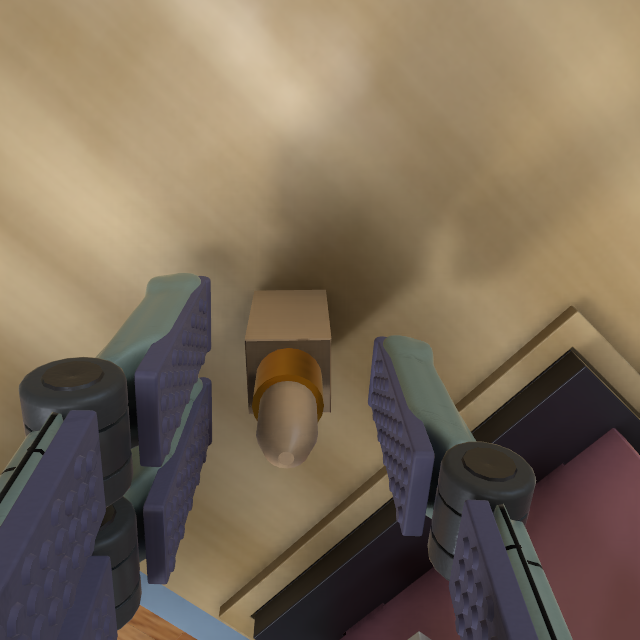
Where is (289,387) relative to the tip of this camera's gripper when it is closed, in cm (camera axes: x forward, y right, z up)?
(-0.4, 0.0, 0.4)

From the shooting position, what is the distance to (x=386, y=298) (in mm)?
174

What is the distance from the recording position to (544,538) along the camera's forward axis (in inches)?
6.66

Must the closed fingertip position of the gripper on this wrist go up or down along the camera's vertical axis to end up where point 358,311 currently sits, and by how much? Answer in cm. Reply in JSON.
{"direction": "up", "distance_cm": 2.1}

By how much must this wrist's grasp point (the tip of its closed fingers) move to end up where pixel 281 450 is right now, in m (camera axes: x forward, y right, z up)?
(-0.017, -0.001, -0.006)

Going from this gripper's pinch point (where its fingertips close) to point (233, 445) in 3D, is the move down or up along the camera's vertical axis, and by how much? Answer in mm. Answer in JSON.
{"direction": "down", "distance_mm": 21}

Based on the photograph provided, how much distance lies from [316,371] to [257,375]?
0.01 metres

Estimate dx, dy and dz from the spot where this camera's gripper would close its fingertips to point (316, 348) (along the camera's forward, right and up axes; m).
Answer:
(0.010, 0.006, 0.011)

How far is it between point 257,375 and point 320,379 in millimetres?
14

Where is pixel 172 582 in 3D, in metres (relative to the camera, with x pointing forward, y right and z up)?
(0.213, -0.052, -0.092)

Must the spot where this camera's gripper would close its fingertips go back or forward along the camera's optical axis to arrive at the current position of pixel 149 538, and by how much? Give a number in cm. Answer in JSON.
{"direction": "back", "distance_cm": 2.4}

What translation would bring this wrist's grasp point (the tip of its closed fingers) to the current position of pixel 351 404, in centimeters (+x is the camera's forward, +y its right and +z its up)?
(5.6, 1.6, -0.8)

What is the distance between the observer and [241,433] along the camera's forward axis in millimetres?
190

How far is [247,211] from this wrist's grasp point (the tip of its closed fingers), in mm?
58

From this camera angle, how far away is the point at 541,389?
17.6cm

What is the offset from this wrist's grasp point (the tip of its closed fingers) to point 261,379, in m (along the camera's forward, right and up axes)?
(0.002, -0.006, 0.005)

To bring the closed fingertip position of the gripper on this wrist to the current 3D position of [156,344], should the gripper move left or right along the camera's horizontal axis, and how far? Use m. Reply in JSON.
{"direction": "left", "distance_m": 0.022}

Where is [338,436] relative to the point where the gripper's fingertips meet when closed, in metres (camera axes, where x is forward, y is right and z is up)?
(0.060, 0.012, -0.019)

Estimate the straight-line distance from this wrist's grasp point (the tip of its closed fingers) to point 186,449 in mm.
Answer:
24

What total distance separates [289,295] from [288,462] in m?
0.06
